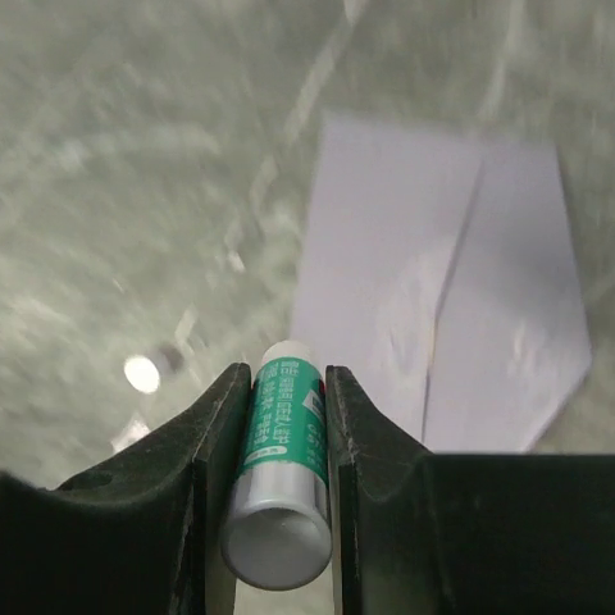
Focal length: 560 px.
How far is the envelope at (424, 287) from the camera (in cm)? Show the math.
Real size ≈ 16.5 cm
Edges: (298, 268), (583, 311)
Size in the image = √((583 − 298)² + (311 − 268)²) = 288 px
Distance = focal length × real size / size in the image = 560 × 16.5 / 288 = 32.1 cm
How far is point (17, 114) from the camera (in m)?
0.344
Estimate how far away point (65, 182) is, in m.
0.345
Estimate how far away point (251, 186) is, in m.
0.331
